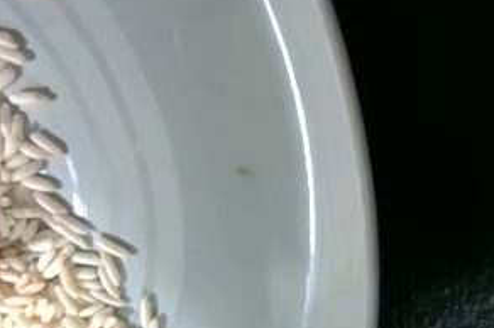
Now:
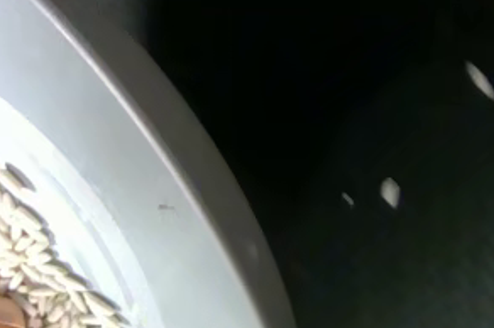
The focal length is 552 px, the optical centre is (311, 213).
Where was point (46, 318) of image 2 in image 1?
moved
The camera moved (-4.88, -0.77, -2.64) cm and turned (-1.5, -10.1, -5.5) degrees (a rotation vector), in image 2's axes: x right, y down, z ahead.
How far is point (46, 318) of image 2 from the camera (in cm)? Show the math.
In image 1: it moved, so can't triangulate
Estimated depth ≈ 12.6 cm
